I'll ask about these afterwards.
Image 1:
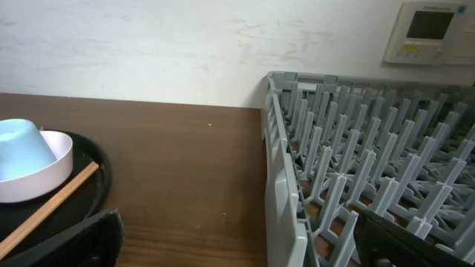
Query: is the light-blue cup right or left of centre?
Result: left
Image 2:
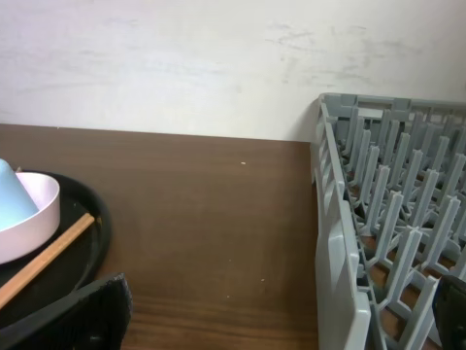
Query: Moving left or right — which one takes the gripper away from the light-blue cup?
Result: right
